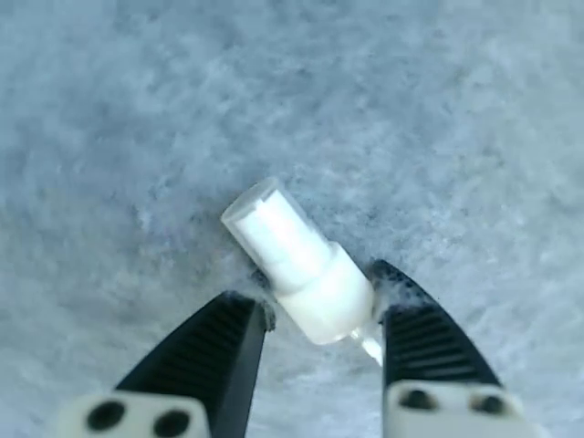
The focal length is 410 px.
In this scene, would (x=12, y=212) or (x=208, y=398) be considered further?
(x=12, y=212)

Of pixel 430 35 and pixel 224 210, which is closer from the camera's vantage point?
pixel 430 35

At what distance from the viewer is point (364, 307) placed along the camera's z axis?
11.1 cm

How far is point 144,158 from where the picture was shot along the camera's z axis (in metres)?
0.107

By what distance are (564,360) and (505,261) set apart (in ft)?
0.150

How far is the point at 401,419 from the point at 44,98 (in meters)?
0.107

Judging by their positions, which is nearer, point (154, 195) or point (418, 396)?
point (418, 396)

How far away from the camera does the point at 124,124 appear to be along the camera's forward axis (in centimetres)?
10.3

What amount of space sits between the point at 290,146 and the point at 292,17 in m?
0.029

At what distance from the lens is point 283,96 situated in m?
0.098

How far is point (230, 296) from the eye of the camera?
0.117 metres

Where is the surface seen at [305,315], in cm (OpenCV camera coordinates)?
(0.4, 2.6, 11.0)

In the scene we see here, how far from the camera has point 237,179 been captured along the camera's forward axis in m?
0.108

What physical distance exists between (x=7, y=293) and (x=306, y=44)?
116 mm

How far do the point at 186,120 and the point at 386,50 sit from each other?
0.050m

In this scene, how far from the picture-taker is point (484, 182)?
106mm

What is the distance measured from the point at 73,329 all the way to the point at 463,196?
0.412ft

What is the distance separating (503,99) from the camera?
0.097 m

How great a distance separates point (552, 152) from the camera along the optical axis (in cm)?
10.2

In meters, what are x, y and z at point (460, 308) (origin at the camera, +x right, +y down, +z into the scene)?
(0.050, 0.027, 0.124)

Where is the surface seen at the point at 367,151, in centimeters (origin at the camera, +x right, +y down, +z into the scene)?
(1.9, -1.7, 10.3)
